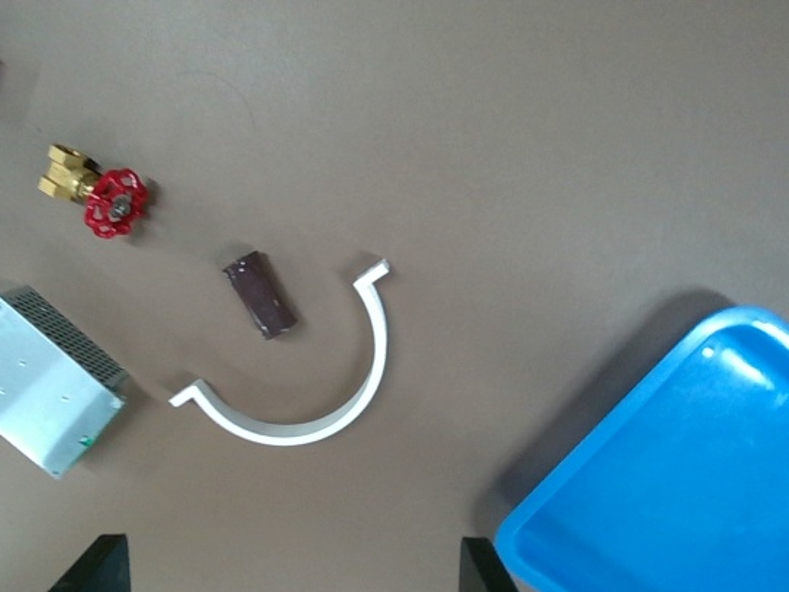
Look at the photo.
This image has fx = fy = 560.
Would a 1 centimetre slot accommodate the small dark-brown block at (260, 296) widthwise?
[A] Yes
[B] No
B
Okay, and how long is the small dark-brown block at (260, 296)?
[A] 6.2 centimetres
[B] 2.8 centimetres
A
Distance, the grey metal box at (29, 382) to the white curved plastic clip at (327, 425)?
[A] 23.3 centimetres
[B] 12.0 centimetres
A
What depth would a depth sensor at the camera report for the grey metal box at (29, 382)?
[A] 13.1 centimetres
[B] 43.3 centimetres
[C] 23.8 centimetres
B
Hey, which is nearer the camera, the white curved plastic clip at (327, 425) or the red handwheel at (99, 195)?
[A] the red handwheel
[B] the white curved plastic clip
A
